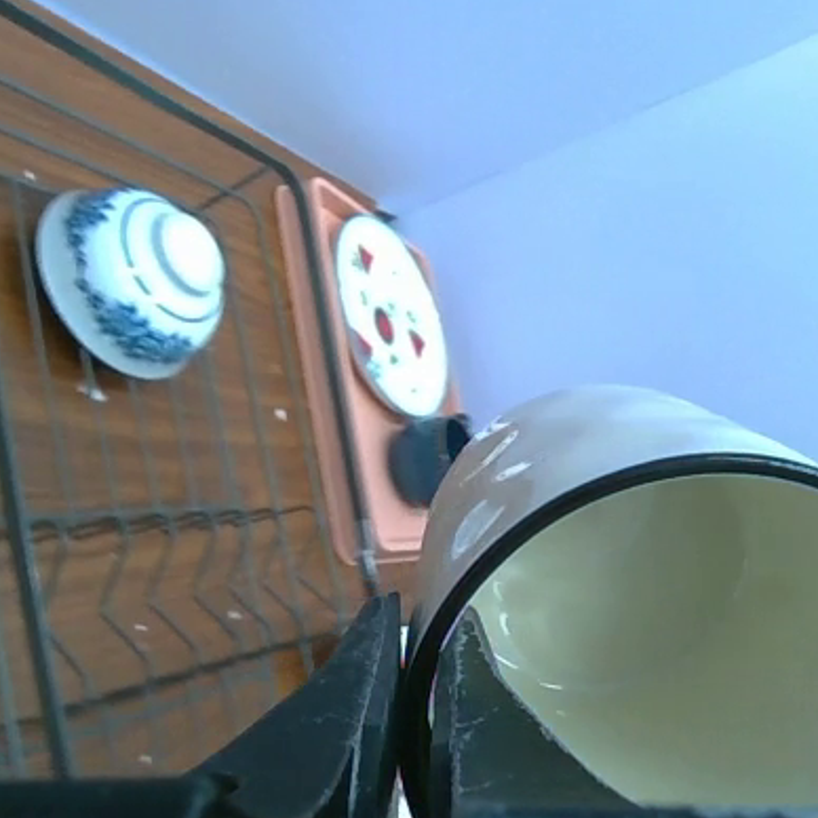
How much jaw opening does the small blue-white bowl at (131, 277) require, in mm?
Best guess: 97 millimeters.
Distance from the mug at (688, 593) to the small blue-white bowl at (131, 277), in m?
Roughly 0.376 meters in a straight line.
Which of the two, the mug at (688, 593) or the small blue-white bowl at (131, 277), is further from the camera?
The small blue-white bowl sits farther back.
